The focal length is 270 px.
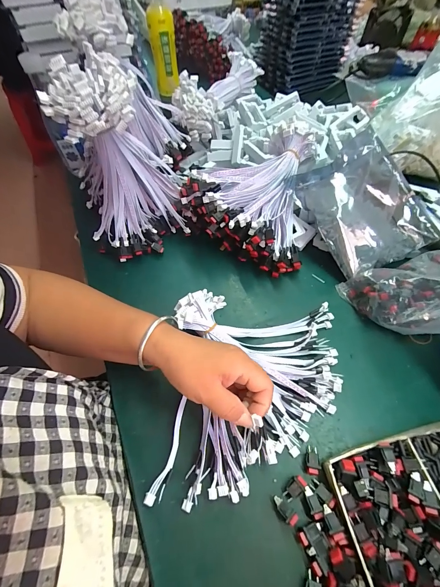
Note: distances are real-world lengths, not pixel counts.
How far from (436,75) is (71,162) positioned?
2.237 ft

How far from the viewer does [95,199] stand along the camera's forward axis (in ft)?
1.586

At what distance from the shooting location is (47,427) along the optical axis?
0.643ft

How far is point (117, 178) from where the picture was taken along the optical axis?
38.5 centimetres

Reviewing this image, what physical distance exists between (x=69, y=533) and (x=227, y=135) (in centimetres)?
62.3

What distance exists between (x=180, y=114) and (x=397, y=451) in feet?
2.045

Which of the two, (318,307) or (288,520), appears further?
(318,307)

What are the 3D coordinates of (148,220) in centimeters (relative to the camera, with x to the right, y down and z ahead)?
(-11.5, -11.7, 43.2)

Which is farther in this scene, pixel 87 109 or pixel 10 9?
pixel 10 9

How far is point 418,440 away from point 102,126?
1.604 ft

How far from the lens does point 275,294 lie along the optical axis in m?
0.406

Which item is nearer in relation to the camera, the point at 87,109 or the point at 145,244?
the point at 87,109

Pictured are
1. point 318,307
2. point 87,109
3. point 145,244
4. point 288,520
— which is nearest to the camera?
point 288,520

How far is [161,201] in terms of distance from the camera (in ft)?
1.412

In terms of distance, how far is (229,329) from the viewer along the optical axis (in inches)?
13.93

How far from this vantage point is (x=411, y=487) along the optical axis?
25.5 centimetres

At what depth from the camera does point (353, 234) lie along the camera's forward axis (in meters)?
0.386

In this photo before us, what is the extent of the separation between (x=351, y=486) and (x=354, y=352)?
156 mm

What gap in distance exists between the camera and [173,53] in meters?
0.738

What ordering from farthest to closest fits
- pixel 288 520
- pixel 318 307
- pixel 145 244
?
pixel 145 244 → pixel 318 307 → pixel 288 520

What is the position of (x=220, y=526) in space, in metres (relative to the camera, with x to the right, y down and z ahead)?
(0.001, 0.226, 0.261)

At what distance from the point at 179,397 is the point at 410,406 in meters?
0.270

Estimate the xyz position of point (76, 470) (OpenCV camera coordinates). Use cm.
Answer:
(-10.3, 12.7, 19.3)
